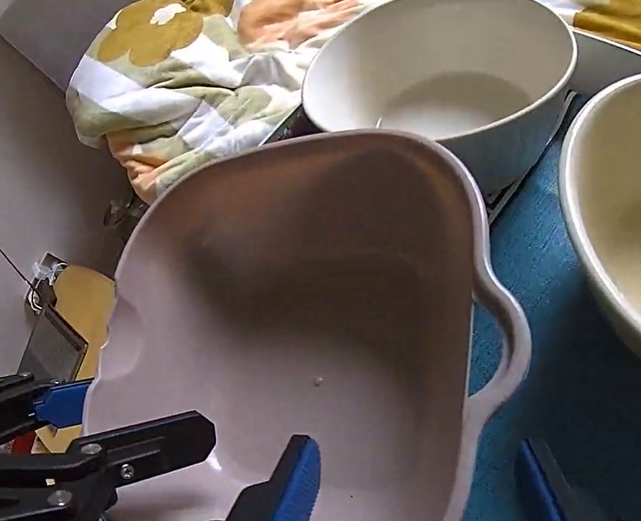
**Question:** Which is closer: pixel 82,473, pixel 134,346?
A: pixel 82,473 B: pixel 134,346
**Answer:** A: pixel 82,473

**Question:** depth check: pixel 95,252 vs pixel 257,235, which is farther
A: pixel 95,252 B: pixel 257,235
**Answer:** A: pixel 95,252

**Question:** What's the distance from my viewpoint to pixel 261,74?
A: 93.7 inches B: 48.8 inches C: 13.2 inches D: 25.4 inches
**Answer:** D: 25.4 inches

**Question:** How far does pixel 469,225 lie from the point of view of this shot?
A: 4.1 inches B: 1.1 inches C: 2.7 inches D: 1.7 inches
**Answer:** A: 4.1 inches

